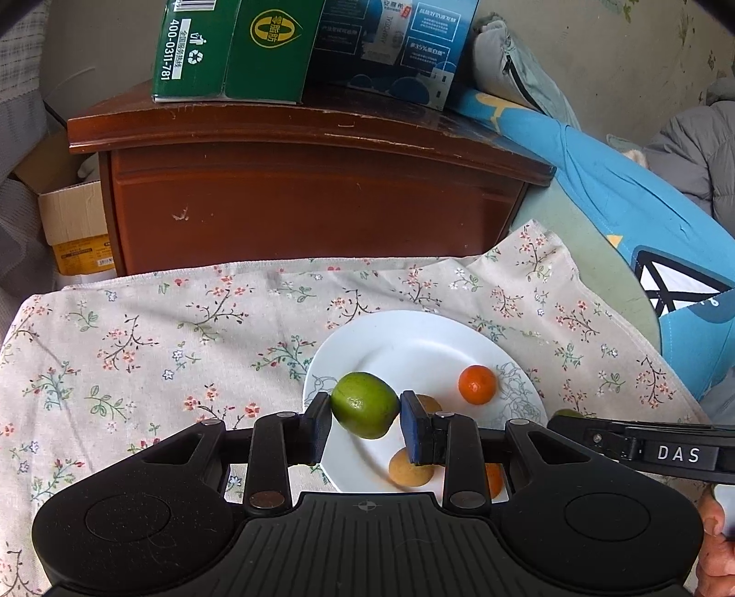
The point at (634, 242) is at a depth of 264 mm.
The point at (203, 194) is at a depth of 245 mm.
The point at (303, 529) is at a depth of 52 mm.
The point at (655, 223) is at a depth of 240 mm.
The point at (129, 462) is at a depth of 63 mm.
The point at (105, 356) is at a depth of 211 mm.
